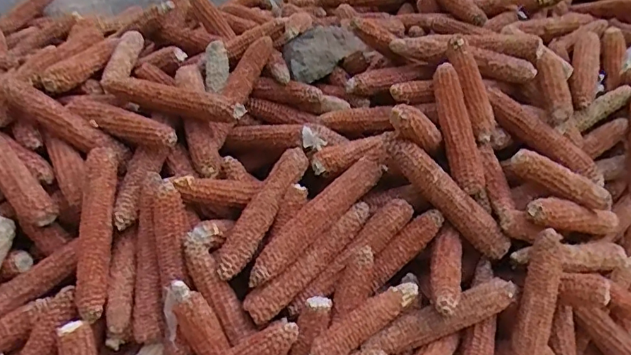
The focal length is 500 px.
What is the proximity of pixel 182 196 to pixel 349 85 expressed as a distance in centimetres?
26.5

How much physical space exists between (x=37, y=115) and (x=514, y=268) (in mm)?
562

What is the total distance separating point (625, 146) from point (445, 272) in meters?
0.336

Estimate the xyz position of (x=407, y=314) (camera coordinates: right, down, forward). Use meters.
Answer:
(0.090, 0.133, 0.483)

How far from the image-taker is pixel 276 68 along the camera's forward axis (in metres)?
0.643

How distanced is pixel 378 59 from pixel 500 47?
0.162 m

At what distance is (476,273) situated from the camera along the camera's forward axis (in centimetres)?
54.0

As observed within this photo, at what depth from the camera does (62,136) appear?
55.9 centimetres

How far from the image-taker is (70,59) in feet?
2.049

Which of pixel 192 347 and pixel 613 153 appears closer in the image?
pixel 192 347

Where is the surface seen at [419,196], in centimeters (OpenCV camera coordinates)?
(11.3, 2.0, 54.0)

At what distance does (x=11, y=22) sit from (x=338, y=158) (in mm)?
966

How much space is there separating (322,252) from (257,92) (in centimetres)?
24.2

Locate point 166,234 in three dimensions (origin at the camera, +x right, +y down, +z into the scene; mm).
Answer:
(-145, 55, 483)

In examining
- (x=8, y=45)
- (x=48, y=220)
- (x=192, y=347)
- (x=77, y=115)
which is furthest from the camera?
(x=8, y=45)

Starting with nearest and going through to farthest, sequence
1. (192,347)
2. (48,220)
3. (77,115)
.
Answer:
1. (192,347)
2. (48,220)
3. (77,115)

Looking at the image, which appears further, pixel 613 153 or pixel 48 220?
pixel 613 153

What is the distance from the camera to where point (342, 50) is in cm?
68.8

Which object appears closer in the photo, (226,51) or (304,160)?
(304,160)

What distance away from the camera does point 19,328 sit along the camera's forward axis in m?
0.487

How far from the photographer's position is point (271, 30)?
66.2 cm

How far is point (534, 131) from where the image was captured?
575mm

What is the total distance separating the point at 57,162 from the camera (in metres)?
0.552
